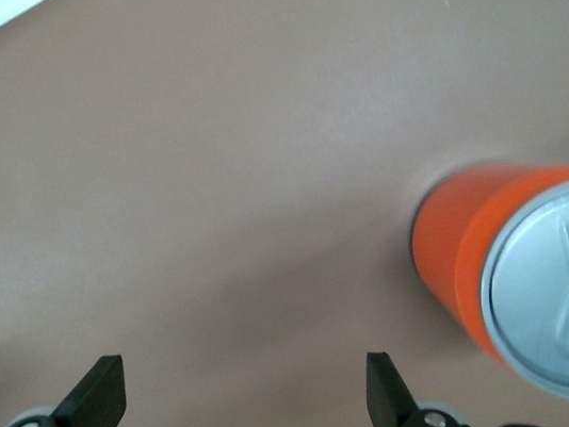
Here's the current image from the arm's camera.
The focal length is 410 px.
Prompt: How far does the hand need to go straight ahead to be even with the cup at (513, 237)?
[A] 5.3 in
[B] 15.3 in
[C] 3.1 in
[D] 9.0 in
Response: A

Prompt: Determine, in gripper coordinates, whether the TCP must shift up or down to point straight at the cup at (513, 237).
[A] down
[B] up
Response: B

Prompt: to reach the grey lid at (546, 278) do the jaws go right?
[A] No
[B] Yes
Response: B

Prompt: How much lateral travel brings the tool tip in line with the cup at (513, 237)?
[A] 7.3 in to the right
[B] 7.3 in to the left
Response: A

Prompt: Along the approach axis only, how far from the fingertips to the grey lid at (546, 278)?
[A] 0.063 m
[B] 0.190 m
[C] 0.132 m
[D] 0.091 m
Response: C

